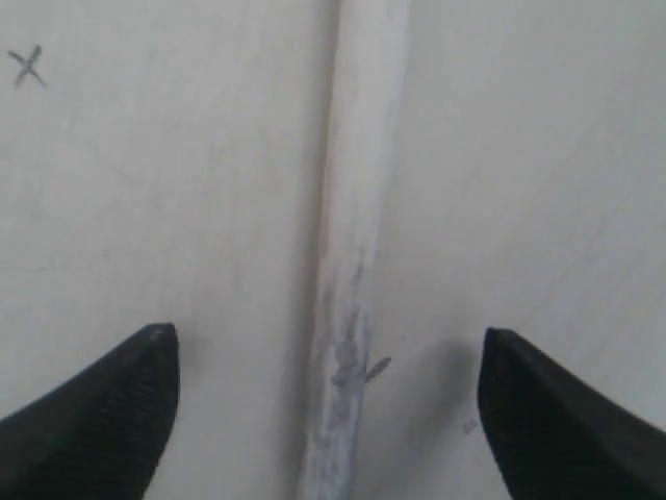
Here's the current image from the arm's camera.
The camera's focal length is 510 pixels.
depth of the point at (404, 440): 13.9 cm
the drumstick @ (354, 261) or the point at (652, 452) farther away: the drumstick @ (354, 261)
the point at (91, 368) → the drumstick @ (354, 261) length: 5.5 cm
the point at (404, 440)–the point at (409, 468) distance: 1.0 cm
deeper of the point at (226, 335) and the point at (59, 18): the point at (226, 335)
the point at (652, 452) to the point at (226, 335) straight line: 8.9 cm
